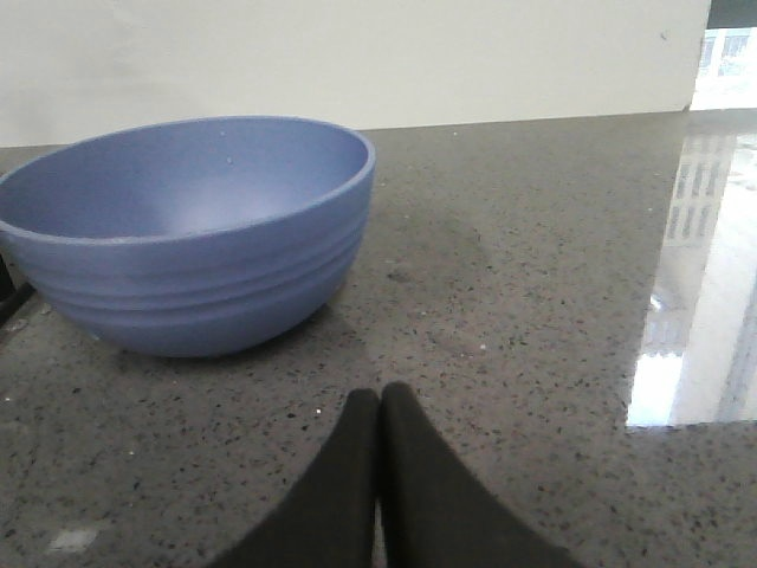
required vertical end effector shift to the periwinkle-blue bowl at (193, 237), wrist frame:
up: 2 centimeters
